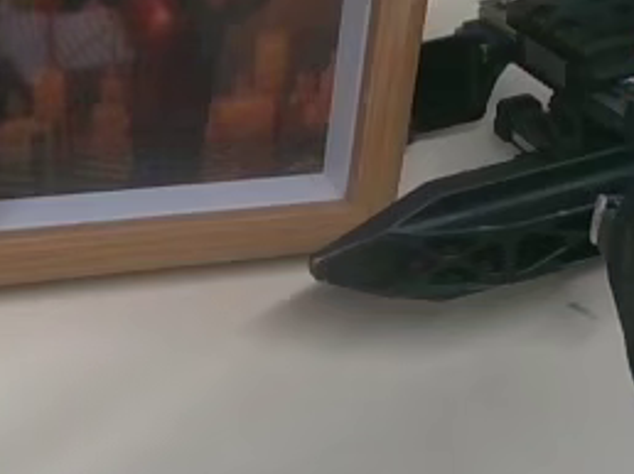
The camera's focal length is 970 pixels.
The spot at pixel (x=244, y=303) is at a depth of 24.6 cm.
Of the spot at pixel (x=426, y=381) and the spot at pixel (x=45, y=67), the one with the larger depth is the spot at pixel (x=426, y=381).
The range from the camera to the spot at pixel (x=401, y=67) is 22.9 cm.
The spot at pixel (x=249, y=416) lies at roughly 22.4 cm from the camera.
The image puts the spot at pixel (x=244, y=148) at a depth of 23.4 cm.
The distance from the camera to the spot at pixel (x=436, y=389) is 24.1 cm.
